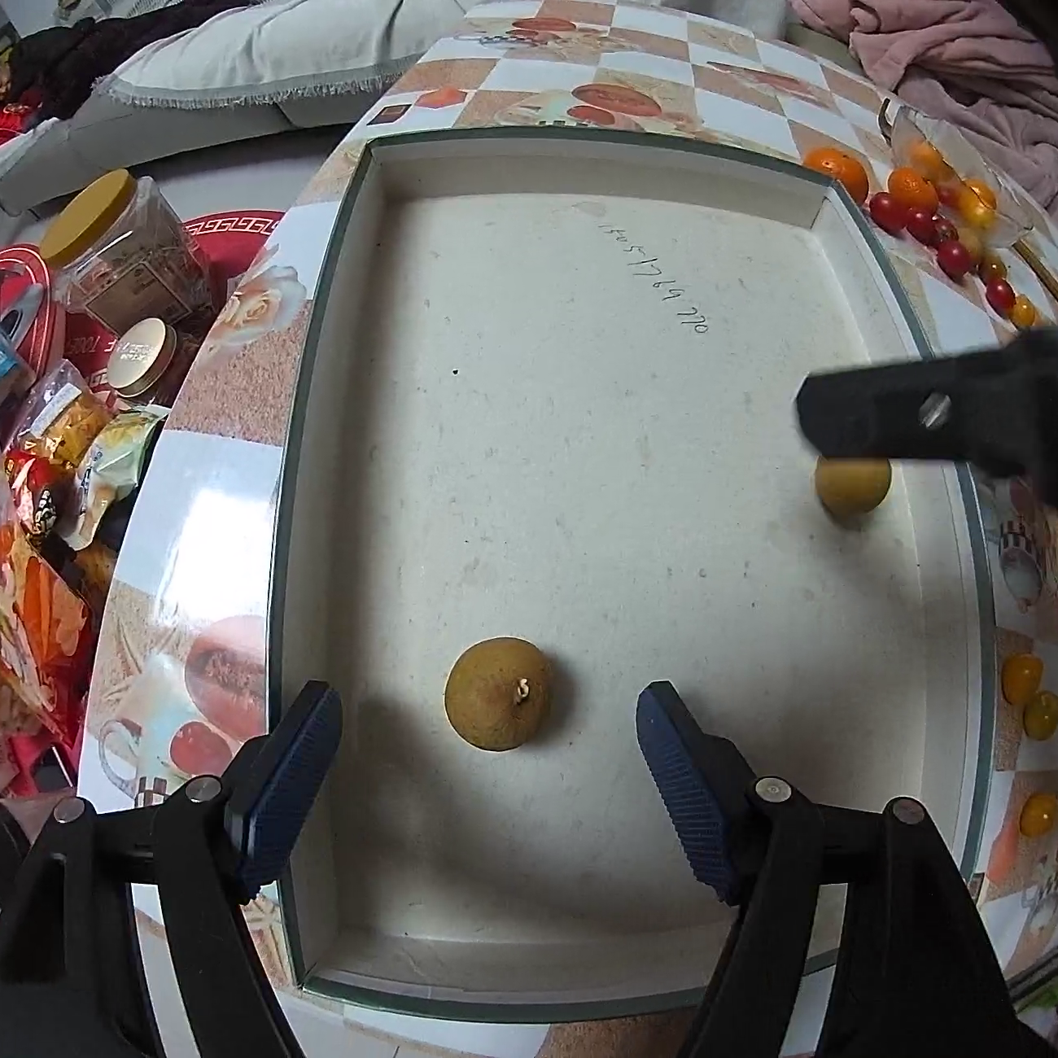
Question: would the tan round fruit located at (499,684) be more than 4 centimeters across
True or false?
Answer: false

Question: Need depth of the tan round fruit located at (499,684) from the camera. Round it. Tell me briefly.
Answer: Depth: 11 centimeters.

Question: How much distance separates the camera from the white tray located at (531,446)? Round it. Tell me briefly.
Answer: The white tray located at (531,446) sits about 15 centimeters away.

